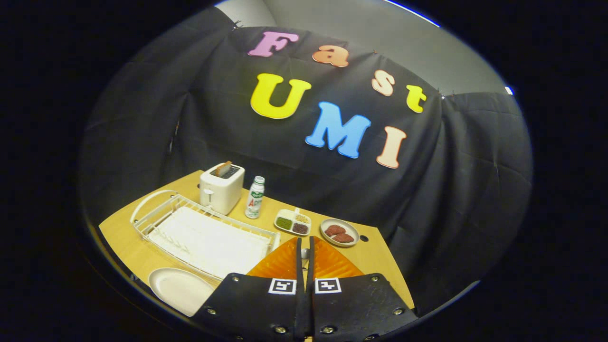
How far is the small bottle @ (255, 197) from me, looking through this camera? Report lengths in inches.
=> ~21in.
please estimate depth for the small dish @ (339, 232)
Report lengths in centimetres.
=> ~66cm.
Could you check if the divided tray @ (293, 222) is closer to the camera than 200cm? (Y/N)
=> Y.
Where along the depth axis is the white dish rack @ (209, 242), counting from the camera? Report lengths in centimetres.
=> ~36cm.
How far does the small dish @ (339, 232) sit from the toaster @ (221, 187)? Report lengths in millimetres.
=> ~534mm.
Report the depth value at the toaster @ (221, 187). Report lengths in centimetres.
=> ~45cm.
